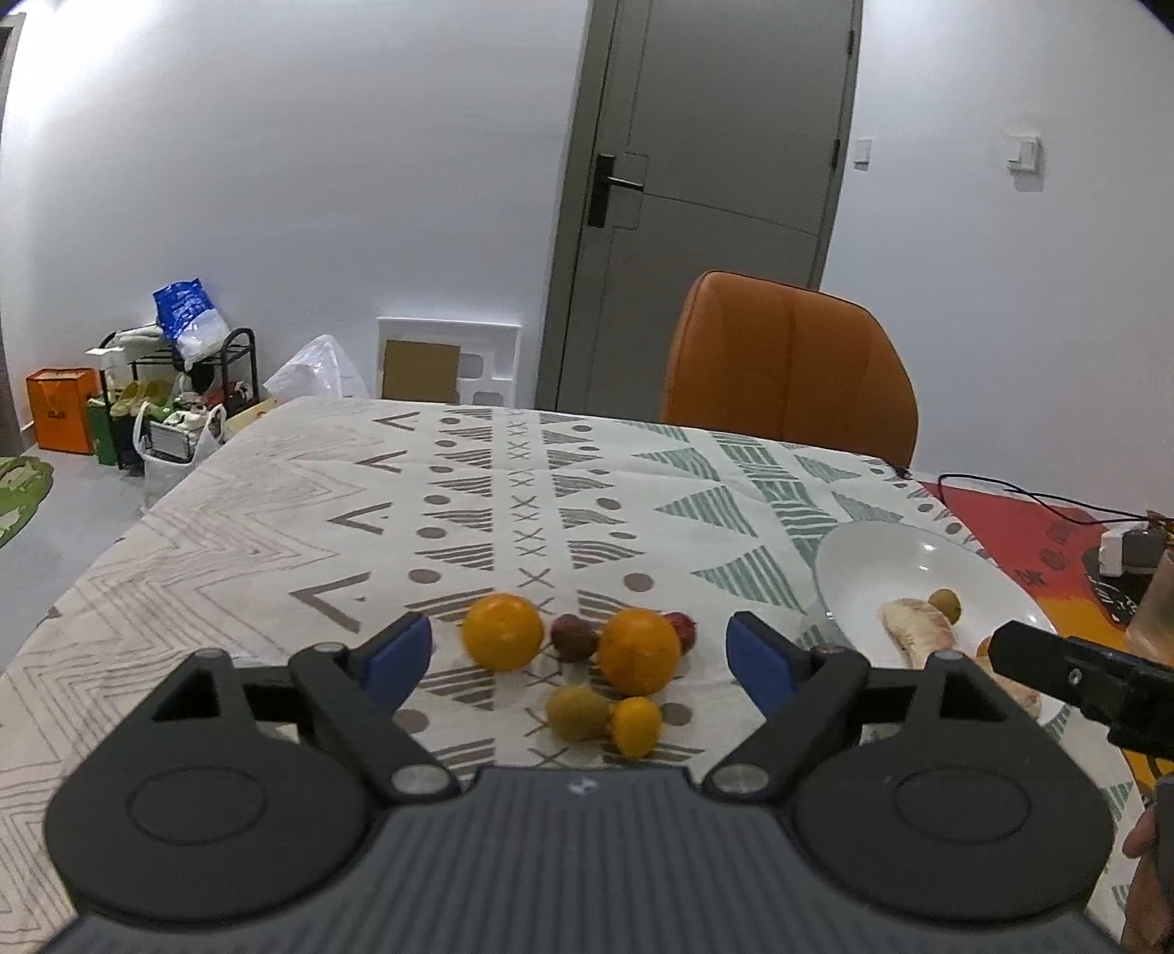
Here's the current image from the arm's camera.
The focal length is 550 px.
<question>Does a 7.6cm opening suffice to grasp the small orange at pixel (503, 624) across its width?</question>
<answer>yes</answer>
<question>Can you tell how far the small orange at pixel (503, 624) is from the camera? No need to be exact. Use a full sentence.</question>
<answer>From the lens, the small orange at pixel (503, 624) is about 25cm away.</answer>
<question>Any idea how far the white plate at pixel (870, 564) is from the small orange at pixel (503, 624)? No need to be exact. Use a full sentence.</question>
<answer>The estimated distance from the small orange at pixel (503, 624) to the white plate at pixel (870, 564) is 27cm.</answer>
